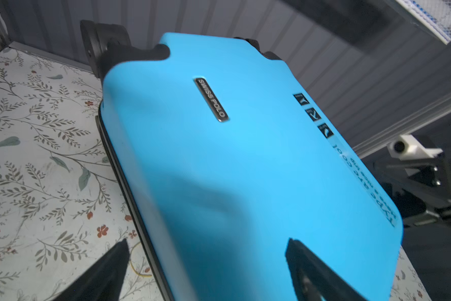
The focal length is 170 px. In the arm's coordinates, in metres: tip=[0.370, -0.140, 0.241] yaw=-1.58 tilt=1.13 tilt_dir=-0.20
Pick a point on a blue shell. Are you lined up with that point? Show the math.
Blue shell: at (227, 171)
Where the gripper would land if lowered straight down: (190, 258)
Offset right in the picture: about 0.024 m
Offset up in the picture: about 0.058 m
Picture right, in the arm's axes = (cos(yaw), sin(yaw)) = (cos(-1.58), sin(-1.58)) = (-0.009, -1.000)
Picture up, in the arm's axes = (-sin(yaw), cos(yaw)) = (1.000, -0.009)
Move = offset right * picture right + offset up * picture up = 0.024 * (-0.009, -1.000) + 0.058 * (1.000, -0.009) = (0.058, -0.025) m
Target = tip + move = (0.370, -0.140) + (0.058, -0.025) = (0.428, -0.165) m
Distance to move = sqrt(0.058^2 + (-0.025)^2) = 0.063 m
Lined up (within 0.02 m)? 0.063 >= 0.02, so no
